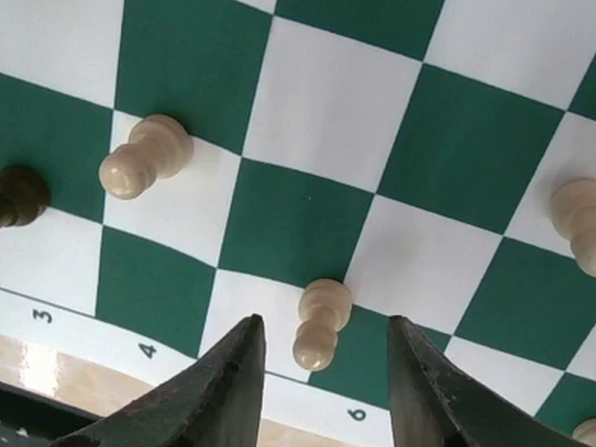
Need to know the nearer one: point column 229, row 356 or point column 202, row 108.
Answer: In this photo, of point column 229, row 356 and point column 202, row 108, the one closer to the camera is point column 229, row 356.
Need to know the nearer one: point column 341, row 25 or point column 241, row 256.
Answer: In this photo, of point column 341, row 25 and point column 241, row 256, the one closer to the camera is point column 341, row 25.
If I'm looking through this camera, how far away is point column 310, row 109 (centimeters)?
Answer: Looking through the camera, point column 310, row 109 is about 15.3 cm away.
